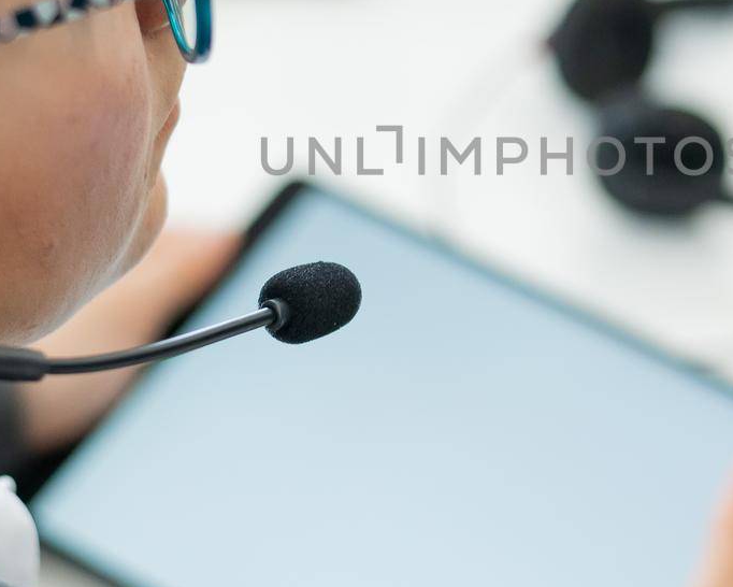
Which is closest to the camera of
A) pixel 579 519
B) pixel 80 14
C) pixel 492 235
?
pixel 80 14

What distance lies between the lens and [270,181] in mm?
832

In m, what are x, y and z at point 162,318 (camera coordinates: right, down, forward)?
(-0.09, 0.01, 0.73)

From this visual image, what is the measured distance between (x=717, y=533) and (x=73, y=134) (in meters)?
0.32

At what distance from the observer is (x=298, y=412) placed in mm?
683

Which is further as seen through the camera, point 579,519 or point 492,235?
point 492,235

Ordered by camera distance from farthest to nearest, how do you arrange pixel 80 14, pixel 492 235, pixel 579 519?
pixel 492 235 > pixel 579 519 > pixel 80 14

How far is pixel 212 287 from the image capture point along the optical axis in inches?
28.8

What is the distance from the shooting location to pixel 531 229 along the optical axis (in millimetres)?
790

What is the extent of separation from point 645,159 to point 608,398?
0.46ft

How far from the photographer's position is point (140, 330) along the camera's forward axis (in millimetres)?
733

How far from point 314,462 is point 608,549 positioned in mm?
126

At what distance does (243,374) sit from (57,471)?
0.09 m

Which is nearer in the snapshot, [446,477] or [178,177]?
[446,477]

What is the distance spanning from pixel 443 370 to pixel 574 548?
0.32ft

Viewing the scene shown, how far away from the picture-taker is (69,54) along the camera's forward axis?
0.40m

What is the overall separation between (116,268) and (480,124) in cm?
39

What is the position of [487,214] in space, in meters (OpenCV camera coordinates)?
(0.06, -0.04, 0.80)

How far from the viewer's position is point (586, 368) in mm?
681

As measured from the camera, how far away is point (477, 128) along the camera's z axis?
33.1 inches

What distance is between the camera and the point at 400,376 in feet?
2.26

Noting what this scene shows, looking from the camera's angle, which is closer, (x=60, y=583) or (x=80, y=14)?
(x=80, y=14)

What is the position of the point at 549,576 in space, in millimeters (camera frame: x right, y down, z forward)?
(72, 111, 636)
